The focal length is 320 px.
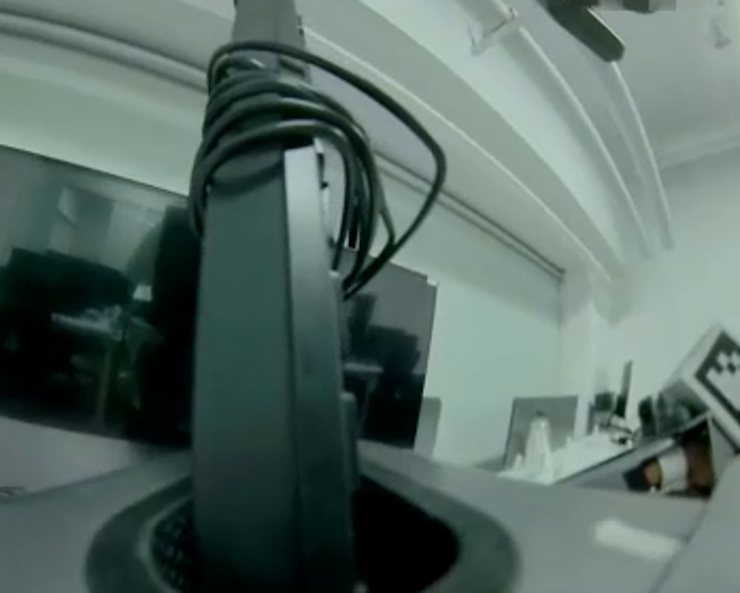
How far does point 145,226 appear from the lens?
26.4 centimetres

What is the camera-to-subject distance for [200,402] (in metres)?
0.068

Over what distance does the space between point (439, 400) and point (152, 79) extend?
3.707 ft

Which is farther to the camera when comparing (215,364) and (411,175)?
(411,175)

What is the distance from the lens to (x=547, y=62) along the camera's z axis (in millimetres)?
892

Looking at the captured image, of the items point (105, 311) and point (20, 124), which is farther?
point (20, 124)

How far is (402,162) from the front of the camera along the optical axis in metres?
1.171

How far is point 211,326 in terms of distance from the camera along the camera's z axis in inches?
2.92

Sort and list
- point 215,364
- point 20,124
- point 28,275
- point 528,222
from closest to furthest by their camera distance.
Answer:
point 215,364
point 28,275
point 20,124
point 528,222

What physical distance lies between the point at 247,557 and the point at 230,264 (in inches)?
2.95

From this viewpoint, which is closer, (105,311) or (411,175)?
(105,311)

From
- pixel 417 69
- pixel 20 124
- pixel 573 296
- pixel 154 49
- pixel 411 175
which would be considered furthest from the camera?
pixel 573 296

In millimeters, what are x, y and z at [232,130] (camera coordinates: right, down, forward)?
(-43, -55, 90)

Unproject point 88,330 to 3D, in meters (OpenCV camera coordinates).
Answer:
(-0.260, 0.036, 0.225)

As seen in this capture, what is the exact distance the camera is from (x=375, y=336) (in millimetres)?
449

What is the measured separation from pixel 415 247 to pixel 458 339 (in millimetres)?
414

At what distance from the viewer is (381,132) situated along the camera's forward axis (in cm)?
101.5

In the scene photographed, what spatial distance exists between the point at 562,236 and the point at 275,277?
206.1cm

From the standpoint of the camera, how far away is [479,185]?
4.400ft

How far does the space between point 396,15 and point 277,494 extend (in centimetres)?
116.0

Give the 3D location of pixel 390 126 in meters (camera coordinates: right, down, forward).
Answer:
(0.085, -0.553, 0.988)

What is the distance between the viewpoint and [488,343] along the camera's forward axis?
4.799 feet

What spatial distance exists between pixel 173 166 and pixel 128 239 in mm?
553
